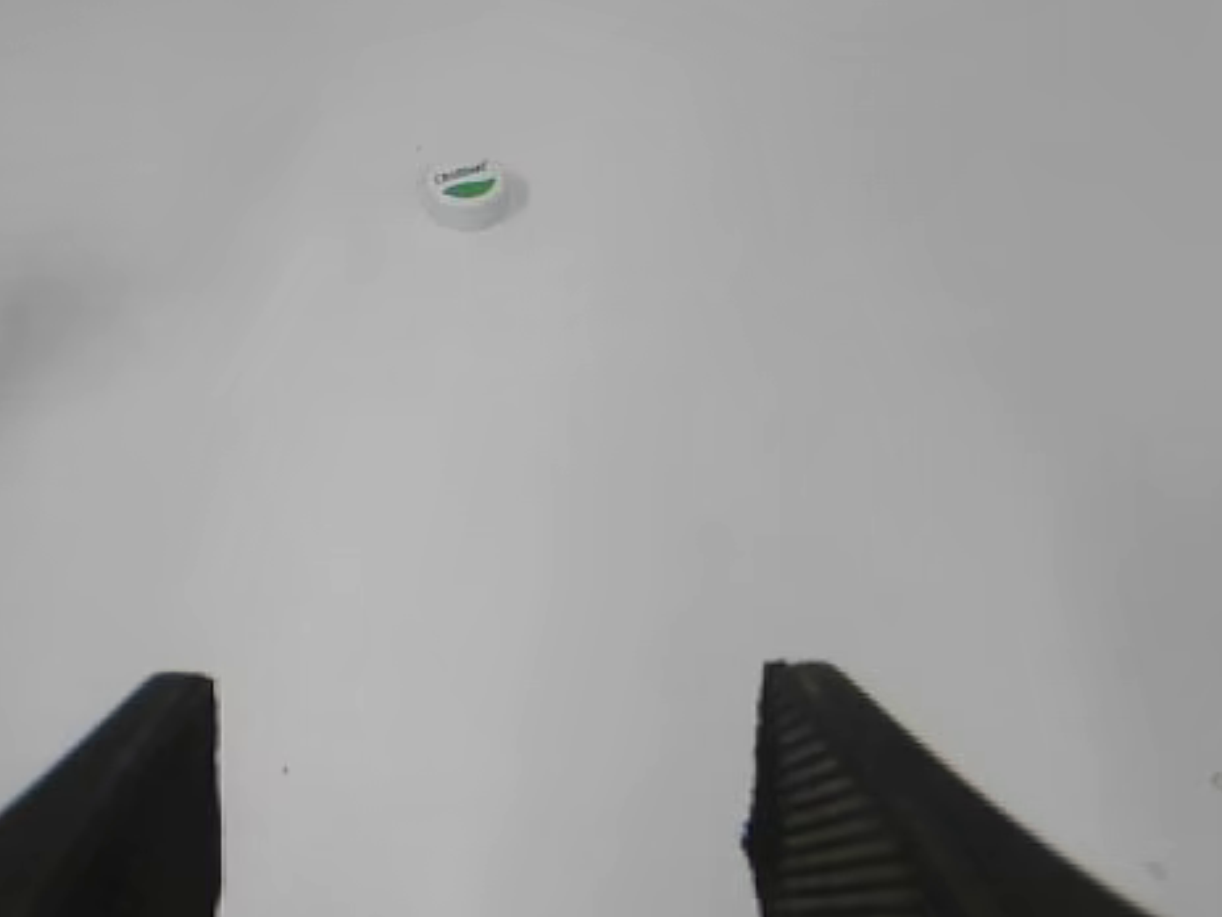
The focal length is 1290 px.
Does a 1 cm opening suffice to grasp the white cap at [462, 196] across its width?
no

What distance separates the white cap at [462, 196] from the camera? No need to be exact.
It's about 48 cm away.

